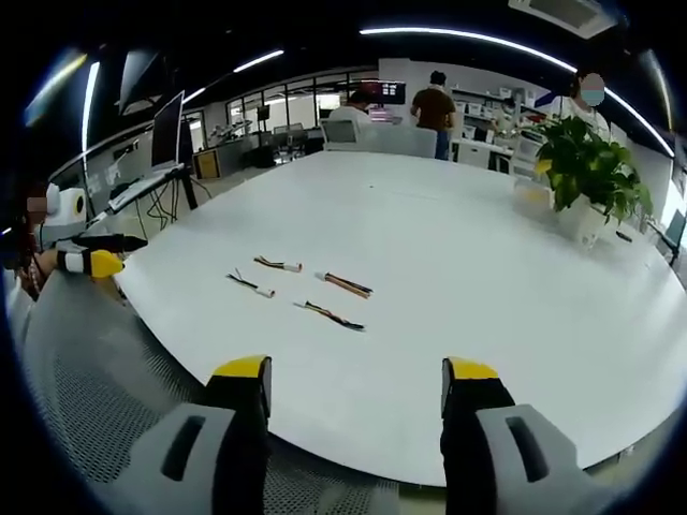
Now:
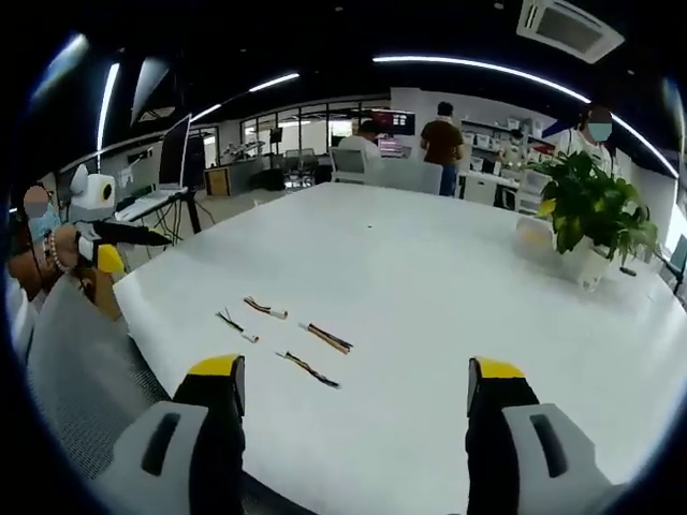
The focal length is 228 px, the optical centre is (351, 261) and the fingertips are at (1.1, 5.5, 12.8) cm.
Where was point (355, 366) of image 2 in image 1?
[377, 309]
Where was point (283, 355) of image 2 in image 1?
[303, 305]
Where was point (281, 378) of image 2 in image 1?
[302, 326]
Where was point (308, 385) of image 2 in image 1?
[331, 331]
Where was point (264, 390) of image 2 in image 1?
[286, 341]
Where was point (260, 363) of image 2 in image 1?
[279, 314]
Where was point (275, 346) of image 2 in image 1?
[292, 297]
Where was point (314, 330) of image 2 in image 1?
[332, 279]
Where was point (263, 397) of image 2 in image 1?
[285, 348]
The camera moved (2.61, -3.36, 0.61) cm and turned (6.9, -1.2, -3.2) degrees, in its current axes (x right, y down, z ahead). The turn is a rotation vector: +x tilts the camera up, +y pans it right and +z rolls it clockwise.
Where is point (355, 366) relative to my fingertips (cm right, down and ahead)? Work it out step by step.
In image 1: (377, 309)
Lens distortion: too large to triangulate
Depth by eye ≈ 24.7 cm
Right of the camera ≈ 0.5 cm
Down from the camera ≈ 12.3 cm
Offset = (right, down, depth) − fingertips = (0.5, 12.3, 24.7) − (1.1, 5.5, 12.8) = (-0.6, 6.8, 11.9) cm
Would the fingertips close on that exact spot? no
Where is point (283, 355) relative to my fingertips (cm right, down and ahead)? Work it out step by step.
In image 1: (303, 305)
Lens distortion: too large to triangulate
Depth by eye ≈ 25.6 cm
Right of the camera ≈ -8.3 cm
Down from the camera ≈ 11.6 cm
Offset = (right, down, depth) − fingertips = (-8.3, 11.6, 25.6) − (1.1, 5.5, 12.8) = (-9.4, 6.1, 12.8) cm
Would the fingertips close on that exact spot? no
